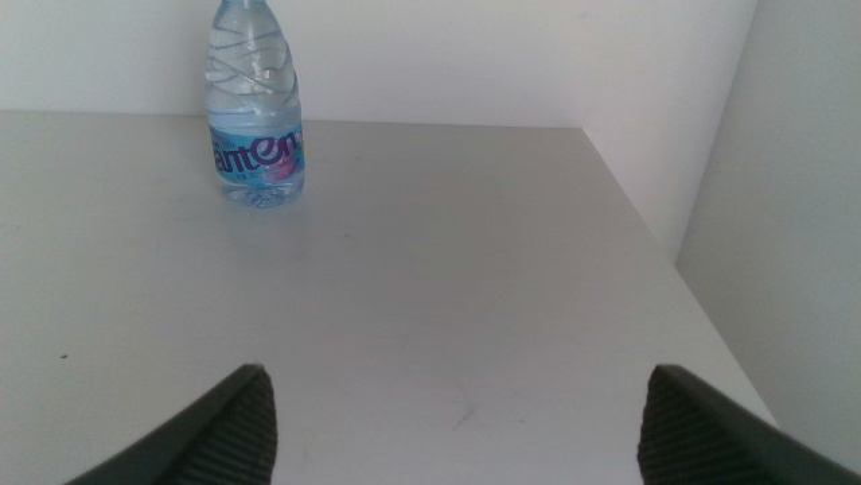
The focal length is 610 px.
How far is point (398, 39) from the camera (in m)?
0.595
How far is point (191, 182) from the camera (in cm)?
51.4
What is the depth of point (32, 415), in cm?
29.0
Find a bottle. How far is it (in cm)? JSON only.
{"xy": [252, 85], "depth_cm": 42.7}
